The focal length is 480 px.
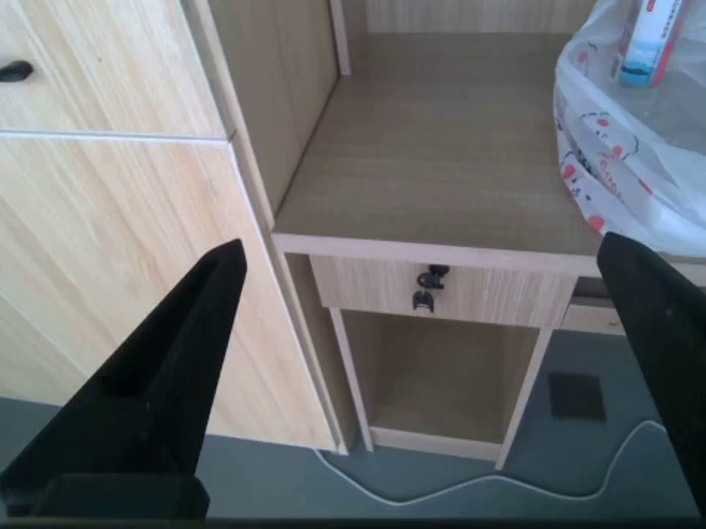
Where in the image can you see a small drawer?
(493, 294)

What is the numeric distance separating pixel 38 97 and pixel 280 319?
12.15 inches

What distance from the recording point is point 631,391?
923 millimetres

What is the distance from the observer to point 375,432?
0.880 m

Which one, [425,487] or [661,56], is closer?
[661,56]

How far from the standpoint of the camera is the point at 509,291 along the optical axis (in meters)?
0.474

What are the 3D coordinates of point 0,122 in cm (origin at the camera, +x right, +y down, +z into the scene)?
(-29.8, -12.1, 43.1)

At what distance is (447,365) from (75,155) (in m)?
0.699

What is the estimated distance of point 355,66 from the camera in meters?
0.645

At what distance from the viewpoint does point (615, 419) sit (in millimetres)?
902

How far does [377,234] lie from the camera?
0.451m

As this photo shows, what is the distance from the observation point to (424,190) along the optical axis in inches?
18.95

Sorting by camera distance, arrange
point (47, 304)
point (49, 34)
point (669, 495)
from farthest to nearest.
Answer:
point (669, 495)
point (47, 304)
point (49, 34)

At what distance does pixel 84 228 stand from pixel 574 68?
0.507 metres

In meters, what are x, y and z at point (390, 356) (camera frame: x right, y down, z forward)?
(0.078, 0.177, 0.934)

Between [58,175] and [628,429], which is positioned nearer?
[58,175]

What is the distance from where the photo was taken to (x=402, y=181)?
49.3cm

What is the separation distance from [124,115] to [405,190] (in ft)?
0.832
